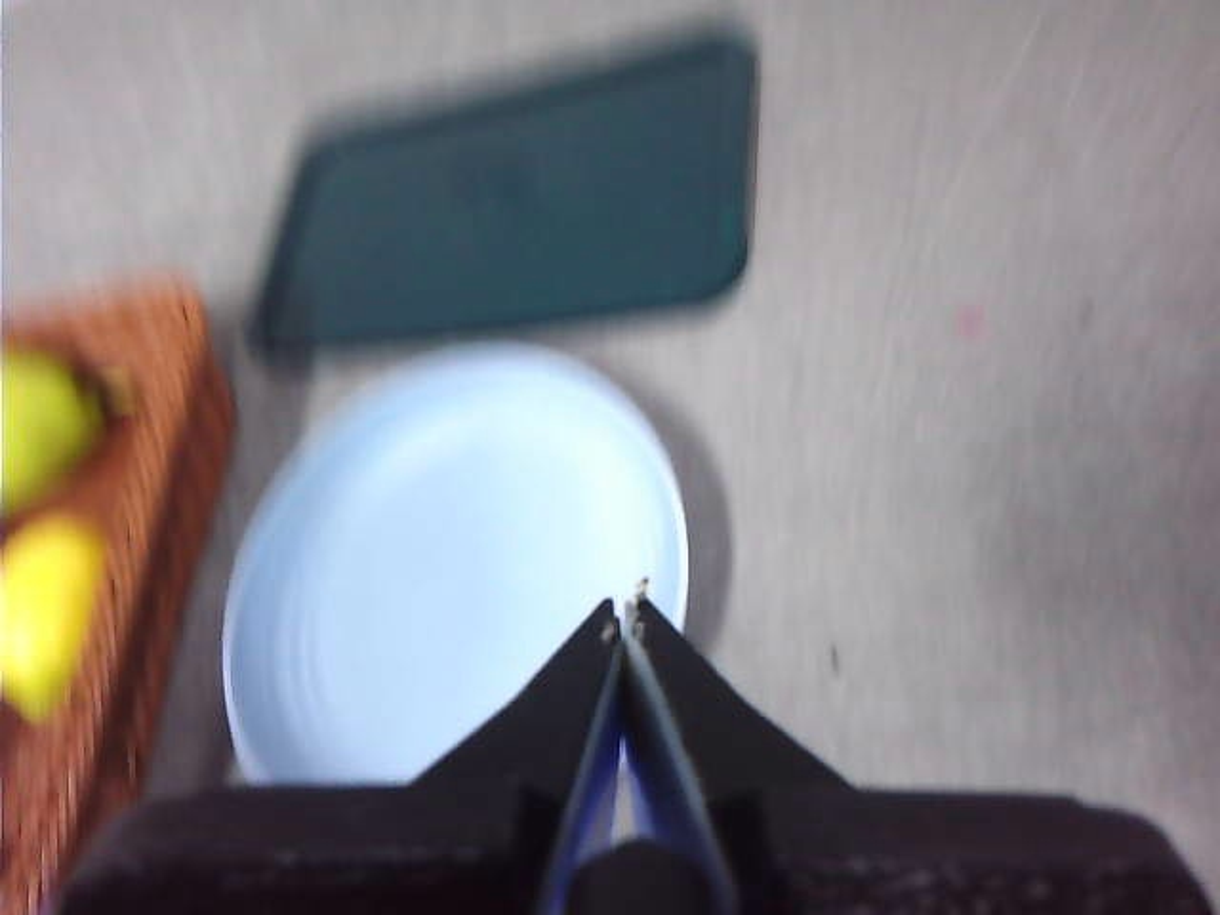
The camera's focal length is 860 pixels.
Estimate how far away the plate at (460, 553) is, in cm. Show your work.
True size ~ 19.6 cm
Edges: (223, 675), (654, 434)
Apparent size = sqrt((654 - 223)**2 + (675 - 434)**2) = 494 px
Depth = focal length * true size / apparent size = 860 * 19.6 / 494 = 34.1 cm
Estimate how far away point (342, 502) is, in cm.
39.3
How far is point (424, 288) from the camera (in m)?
0.413
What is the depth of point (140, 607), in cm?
35.2
